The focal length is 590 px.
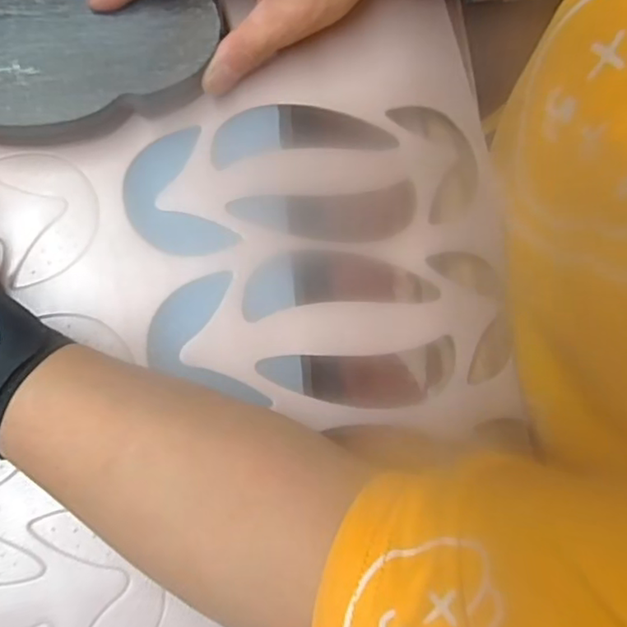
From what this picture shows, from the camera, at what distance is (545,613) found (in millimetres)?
166

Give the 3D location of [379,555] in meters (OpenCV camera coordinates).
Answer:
(0.019, 0.072, 0.185)

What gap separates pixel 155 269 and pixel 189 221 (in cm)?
2.9

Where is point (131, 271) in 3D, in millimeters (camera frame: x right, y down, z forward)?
(-86, -20, 267)

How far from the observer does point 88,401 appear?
200 millimetres

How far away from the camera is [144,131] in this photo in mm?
282

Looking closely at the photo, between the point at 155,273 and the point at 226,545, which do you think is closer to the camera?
the point at 226,545

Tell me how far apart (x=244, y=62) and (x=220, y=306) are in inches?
4.69

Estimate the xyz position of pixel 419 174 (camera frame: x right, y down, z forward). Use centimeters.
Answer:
(5.3, -7.3, 31.3)

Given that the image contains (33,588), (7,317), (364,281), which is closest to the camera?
(7,317)

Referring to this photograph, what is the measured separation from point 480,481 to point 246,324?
121mm

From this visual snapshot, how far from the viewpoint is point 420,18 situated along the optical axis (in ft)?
1.138

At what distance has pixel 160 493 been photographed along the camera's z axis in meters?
0.189

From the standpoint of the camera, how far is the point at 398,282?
0.298 metres

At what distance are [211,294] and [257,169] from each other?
6.8 cm

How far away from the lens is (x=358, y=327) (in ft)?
0.939

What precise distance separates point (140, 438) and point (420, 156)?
8.10 inches

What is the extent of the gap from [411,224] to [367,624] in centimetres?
19.2

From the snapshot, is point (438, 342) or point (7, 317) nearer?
point (7, 317)

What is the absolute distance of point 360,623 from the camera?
174mm

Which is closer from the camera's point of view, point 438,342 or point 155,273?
point 155,273

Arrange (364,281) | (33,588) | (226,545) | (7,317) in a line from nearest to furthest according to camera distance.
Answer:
(226,545) → (7,317) → (33,588) → (364,281)

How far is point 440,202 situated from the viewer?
314 millimetres
